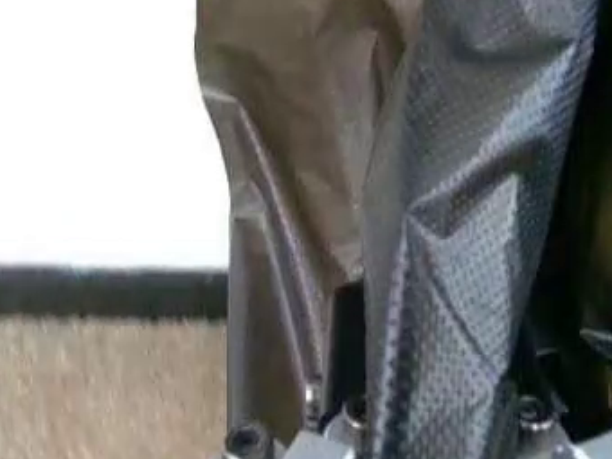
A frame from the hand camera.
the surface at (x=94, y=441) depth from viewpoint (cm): 48.0
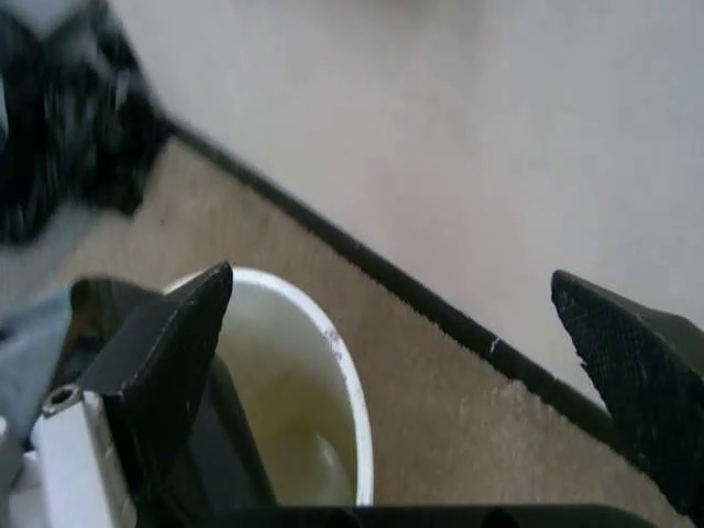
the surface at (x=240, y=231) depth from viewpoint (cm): 70.9
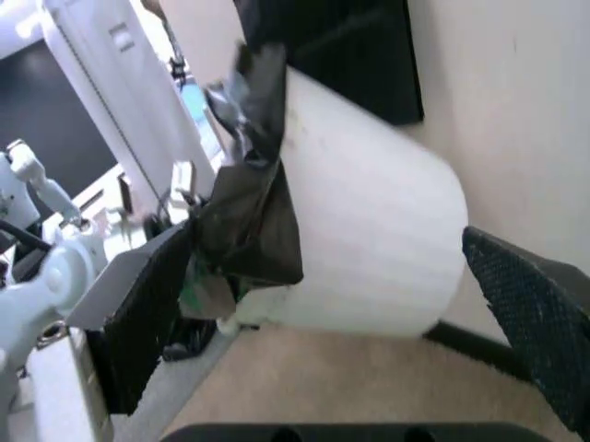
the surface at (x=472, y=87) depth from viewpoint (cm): 36.3
